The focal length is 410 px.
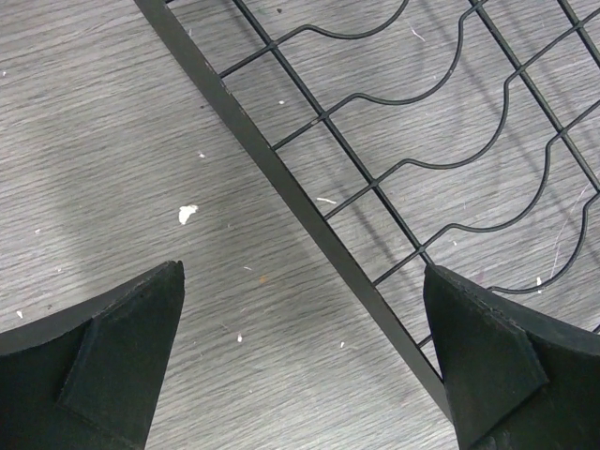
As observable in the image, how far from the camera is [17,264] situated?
176 millimetres

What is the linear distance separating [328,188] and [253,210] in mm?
37

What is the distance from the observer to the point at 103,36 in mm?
180

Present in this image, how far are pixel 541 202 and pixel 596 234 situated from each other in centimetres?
3.9

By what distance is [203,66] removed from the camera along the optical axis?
0.611ft

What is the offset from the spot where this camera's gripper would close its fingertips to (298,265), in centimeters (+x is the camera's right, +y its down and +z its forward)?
(-0.2, 0.1, 4.5)

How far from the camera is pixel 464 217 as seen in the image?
0.676 feet

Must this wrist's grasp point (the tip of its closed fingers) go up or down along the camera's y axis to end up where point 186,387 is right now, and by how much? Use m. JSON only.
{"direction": "down", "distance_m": 0.056}

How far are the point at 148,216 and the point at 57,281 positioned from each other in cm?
4.8

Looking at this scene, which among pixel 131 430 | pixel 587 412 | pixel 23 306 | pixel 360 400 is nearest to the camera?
pixel 587 412

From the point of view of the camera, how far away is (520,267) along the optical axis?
8.30 inches

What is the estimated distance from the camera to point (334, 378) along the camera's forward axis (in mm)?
197

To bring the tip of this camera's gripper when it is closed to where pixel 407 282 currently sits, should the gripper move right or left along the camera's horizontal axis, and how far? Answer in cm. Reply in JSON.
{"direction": "right", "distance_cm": 5.3}

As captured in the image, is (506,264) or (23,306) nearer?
(23,306)

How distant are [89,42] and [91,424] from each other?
16.1 centimetres

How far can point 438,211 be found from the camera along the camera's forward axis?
0.204 metres

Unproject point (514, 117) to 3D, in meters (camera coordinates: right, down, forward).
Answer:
(0.113, -0.056, 0.209)

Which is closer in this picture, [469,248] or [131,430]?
[131,430]

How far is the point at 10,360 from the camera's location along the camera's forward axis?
0.066 meters

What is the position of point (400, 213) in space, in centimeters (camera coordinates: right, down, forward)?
(5.0, -0.6, 20.1)

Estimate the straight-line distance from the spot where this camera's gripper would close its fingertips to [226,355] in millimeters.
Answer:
68

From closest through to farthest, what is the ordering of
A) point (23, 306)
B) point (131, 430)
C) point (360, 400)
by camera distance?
point (131, 430)
point (23, 306)
point (360, 400)

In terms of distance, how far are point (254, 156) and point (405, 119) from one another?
0.253 ft

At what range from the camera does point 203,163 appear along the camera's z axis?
187mm

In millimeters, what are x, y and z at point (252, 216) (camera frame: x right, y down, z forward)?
(-22, -4, 191)

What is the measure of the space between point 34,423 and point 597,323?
0.259 m

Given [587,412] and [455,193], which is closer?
[587,412]
